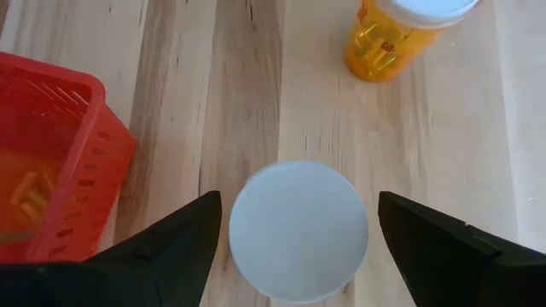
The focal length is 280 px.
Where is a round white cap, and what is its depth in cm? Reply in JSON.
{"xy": [299, 221], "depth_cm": 8.8}
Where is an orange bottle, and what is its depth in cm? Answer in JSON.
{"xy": [398, 25], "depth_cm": 11.1}
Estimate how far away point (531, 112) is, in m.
0.164
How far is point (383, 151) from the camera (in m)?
0.160
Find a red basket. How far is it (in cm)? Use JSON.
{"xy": [61, 128], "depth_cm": 15.8}
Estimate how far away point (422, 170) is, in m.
0.158
